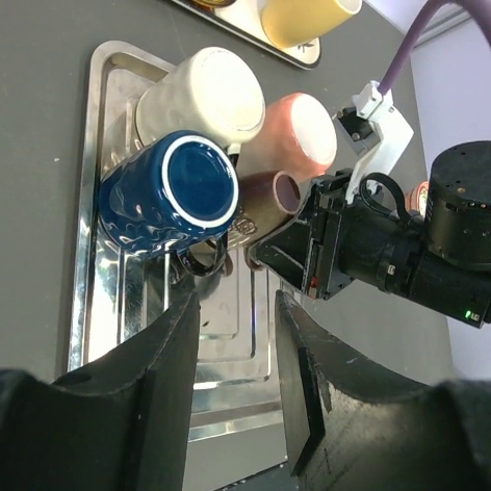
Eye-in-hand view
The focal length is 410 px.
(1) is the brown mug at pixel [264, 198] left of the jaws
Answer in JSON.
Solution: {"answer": false}
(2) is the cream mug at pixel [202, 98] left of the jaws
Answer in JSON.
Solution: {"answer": true}
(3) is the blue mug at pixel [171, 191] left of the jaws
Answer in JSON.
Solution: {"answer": true}
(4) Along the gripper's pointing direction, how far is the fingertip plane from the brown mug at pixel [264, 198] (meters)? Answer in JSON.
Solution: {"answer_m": 0.178}
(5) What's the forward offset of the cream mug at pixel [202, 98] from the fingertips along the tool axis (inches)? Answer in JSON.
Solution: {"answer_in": 8.2}
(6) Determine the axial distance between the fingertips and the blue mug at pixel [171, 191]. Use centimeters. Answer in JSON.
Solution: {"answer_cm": 12.9}
